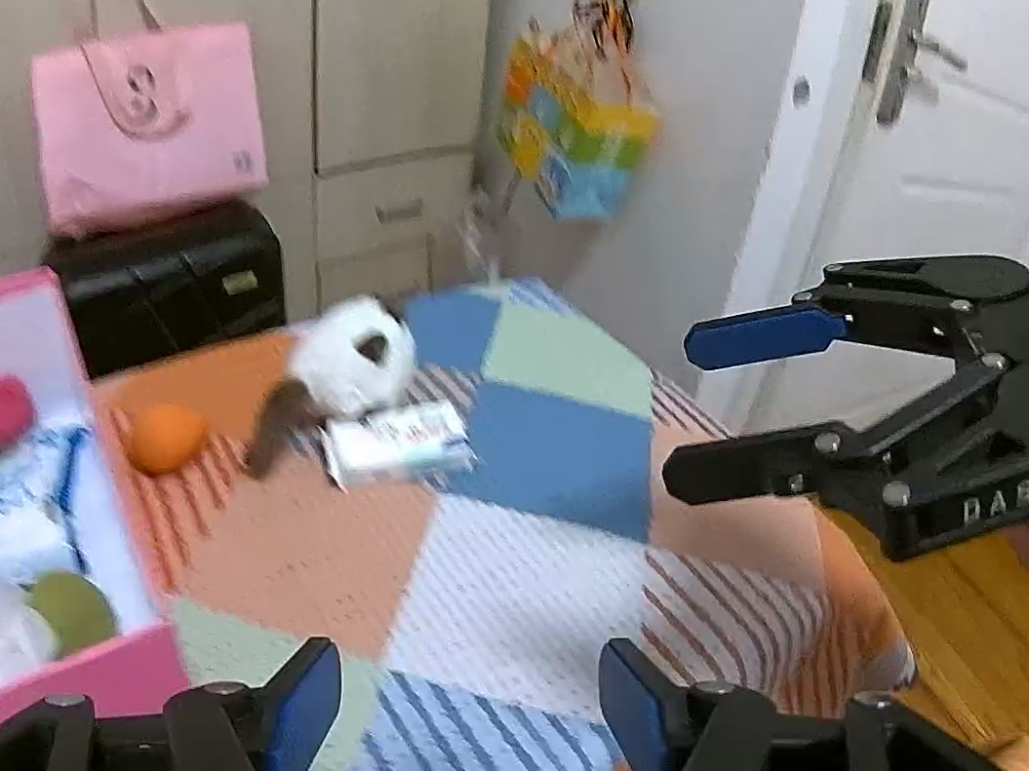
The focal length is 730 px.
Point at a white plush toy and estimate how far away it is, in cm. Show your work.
Position in the image: (353, 364)
Edges: (261, 410), (409, 331)
Apparent size = sqrt((409 - 261)^2 + (410 - 331)^2) = 168 px
True size: about 10.0 cm
Distance = focal length * true size / apparent size = 730 * 10.0 / 168 = 43.5 cm
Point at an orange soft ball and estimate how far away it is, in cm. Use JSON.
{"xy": [163, 434], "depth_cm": 39.8}
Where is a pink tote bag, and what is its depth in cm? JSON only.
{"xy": [147, 122], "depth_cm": 83.6}
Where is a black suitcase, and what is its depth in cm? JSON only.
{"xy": [196, 280], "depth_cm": 92.2}
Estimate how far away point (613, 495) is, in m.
0.438
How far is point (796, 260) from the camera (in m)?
0.928
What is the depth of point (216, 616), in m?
0.350
